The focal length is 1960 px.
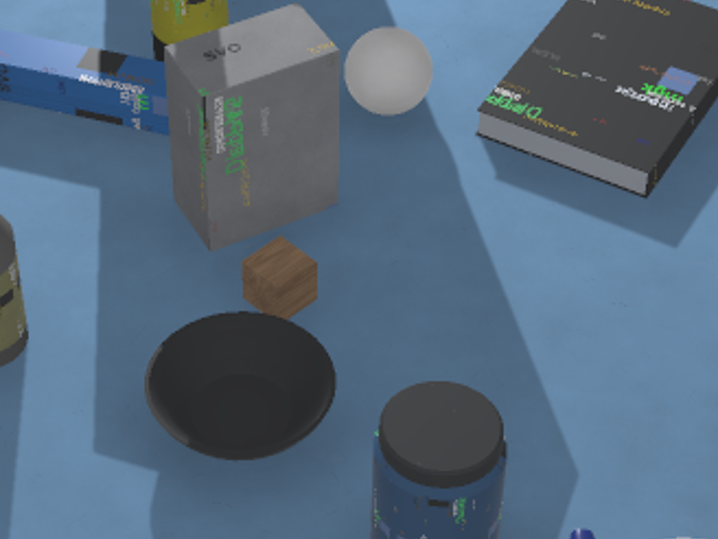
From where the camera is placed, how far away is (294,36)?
1.346 m

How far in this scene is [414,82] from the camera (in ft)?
4.828

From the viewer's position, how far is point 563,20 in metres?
1.556

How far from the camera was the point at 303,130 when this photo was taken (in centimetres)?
136.8

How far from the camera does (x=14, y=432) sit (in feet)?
4.203

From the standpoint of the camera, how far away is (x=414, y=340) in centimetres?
134.6

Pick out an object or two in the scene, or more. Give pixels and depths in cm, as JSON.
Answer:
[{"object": "book", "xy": [616, 82], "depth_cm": 150.3}]
